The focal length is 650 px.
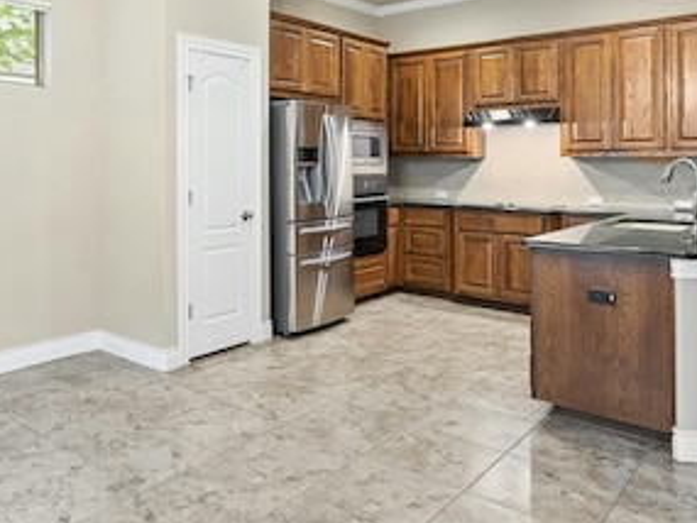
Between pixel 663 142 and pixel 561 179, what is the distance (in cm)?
104

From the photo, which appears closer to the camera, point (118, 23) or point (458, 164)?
point (118, 23)

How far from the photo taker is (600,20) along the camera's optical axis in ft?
20.3

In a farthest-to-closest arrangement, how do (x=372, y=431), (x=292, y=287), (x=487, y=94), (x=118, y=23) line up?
(x=487, y=94) → (x=292, y=287) → (x=118, y=23) → (x=372, y=431)

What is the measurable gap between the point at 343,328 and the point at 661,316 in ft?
8.40

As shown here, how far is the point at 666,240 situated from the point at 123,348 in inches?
132

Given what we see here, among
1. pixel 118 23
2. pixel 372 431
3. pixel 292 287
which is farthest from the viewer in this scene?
pixel 292 287

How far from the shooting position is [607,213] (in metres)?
6.30

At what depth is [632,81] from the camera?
583cm

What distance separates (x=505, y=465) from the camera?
3268 millimetres

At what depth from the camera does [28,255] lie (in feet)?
13.3

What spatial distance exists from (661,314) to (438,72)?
3949 mm

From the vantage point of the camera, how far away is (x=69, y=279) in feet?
14.3

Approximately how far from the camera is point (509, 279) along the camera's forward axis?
20.8 ft

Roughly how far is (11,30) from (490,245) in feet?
14.8

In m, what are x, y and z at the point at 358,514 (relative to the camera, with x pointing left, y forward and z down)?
(0.00, 2.73, 0.95)

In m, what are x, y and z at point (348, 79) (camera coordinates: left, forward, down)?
(0.03, 6.12, -1.74)

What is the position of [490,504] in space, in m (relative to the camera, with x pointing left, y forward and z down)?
(-0.52, 2.90, 0.93)

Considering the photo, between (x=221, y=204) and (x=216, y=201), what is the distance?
0.05 m

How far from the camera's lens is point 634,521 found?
9.46 ft

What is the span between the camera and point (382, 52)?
6.65m

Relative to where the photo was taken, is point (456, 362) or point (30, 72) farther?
point (456, 362)
